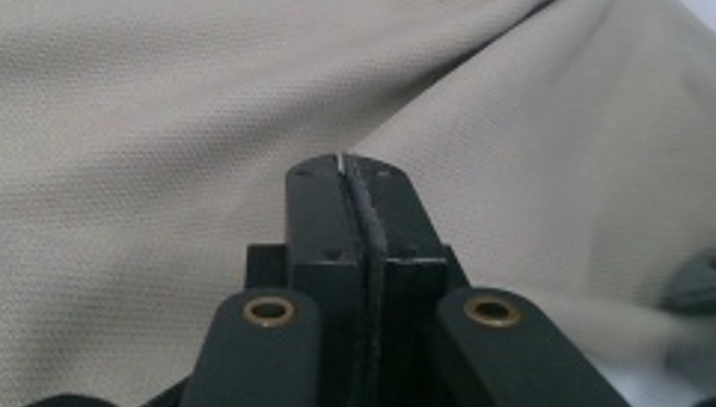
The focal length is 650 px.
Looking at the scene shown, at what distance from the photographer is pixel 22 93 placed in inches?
4.65

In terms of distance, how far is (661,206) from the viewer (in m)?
0.172

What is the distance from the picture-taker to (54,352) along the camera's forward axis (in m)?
0.103

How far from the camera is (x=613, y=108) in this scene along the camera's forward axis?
18.0cm

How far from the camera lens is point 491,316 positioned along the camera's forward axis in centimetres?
7.6

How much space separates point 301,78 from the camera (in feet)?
0.464

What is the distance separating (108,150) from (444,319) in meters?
0.078

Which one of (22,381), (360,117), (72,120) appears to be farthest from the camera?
(360,117)

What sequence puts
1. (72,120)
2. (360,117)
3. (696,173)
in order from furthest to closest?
(696,173) > (360,117) > (72,120)

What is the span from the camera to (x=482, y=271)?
0.136 metres

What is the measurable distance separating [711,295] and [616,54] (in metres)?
0.073

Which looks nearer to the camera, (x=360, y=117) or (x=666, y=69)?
(x=360, y=117)

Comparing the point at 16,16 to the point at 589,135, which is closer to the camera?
the point at 16,16

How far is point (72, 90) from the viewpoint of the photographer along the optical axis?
12.3 centimetres

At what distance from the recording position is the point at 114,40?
13.1 cm

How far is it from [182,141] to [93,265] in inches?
1.24

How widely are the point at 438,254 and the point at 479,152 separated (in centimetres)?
7.0

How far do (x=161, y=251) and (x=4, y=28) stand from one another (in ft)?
0.187

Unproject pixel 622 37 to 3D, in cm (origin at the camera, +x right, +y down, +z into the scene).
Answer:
(7.3, -4.7, 19.2)

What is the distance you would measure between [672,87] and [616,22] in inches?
0.94

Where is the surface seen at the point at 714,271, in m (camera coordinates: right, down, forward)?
(0.077, 0.015, 0.152)

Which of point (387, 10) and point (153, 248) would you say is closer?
point (153, 248)

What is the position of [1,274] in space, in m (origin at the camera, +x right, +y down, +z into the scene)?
(-0.061, 0.012, 0.103)
